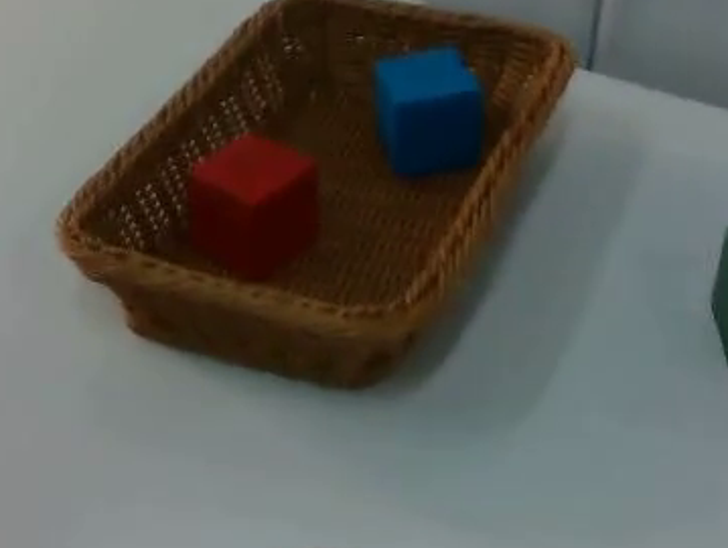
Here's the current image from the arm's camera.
What's the camera's distance to the red cube at (254, 203)? Around 60.5 cm
Tell me how far it is between the red cube at (254, 203) and the spot at pixel (495, 102). Around 20.6 cm
Say whether the basket at (260, 333) is located less than 39 cm from the camera that shot this. No
How far from the camera would you say the spot at pixel (447, 323) is? Around 62.9 cm
How far are the basket at (260, 333) and the blue cube at (430, 110) from each other? Around 18.4 cm
Depth to the spot at pixel (495, 102), please. Around 74.8 cm
Tell me if the blue cube at (430, 110) is nearer to the camera than 38 cm. No
